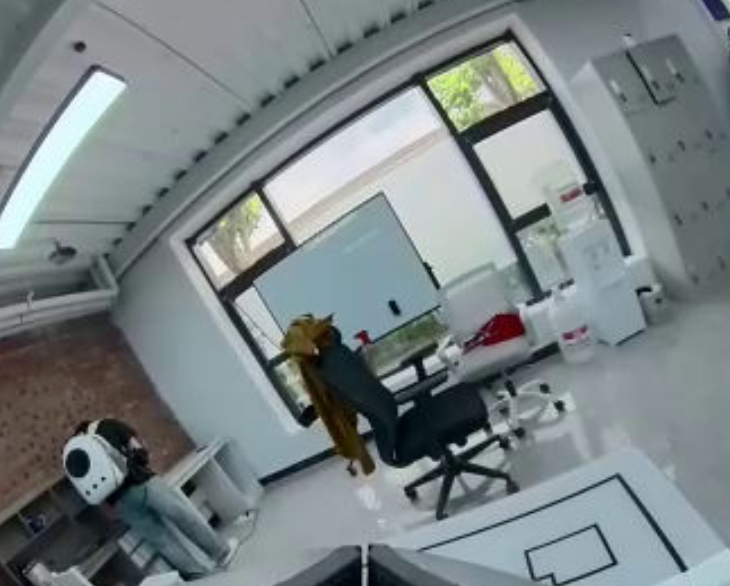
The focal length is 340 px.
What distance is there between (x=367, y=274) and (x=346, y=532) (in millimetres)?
1721

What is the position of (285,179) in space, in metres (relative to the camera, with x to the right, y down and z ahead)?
(-0.711, -1.049, 3.137)

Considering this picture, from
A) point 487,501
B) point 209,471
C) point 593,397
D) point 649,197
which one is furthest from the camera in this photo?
point 209,471

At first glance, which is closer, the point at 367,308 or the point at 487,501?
the point at 487,501

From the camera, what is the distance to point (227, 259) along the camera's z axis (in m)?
3.26

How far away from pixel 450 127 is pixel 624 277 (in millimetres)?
1788

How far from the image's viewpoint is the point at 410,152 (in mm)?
2950

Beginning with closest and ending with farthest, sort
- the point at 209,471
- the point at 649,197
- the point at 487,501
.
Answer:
the point at 487,501 → the point at 649,197 → the point at 209,471

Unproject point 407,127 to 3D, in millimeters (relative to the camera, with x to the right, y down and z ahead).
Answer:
(363, -1438, 2945)

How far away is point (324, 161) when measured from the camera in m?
3.08

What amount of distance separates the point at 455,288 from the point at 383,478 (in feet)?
4.62

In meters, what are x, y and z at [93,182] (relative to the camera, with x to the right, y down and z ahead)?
(-1.902, -0.894, 2.109)

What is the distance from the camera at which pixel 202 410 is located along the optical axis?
312.9 cm

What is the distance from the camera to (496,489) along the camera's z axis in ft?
4.76

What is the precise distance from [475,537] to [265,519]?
2.70 m

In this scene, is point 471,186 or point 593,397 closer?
point 593,397

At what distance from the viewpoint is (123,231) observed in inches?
114.34

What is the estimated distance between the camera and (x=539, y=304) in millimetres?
2529

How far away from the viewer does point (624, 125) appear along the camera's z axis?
6.519 feet

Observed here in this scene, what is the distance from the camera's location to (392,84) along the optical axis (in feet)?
9.22

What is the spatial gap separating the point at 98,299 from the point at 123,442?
1.59 m

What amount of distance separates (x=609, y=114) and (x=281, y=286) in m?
2.66

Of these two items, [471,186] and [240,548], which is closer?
[240,548]
